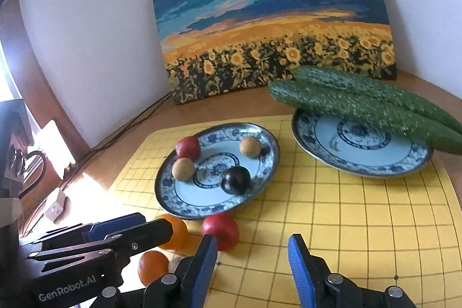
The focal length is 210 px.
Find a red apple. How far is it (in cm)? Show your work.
Location: (220, 229)
Opposite edges: (207, 217), (236, 244)
Span in the image = √((236 - 207)² + (244 - 217)²) = 40 px
True span ≈ 3.1 cm
Distance = focal length × true span / span in the image = 210 × 3.1 / 40 = 16.3 cm
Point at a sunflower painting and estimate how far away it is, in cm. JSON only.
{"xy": [273, 27], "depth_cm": 31.2}
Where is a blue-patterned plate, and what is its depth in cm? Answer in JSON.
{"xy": [172, 204], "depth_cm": 20.5}
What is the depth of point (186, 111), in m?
0.39
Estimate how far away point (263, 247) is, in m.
0.16
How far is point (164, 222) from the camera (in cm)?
14.5
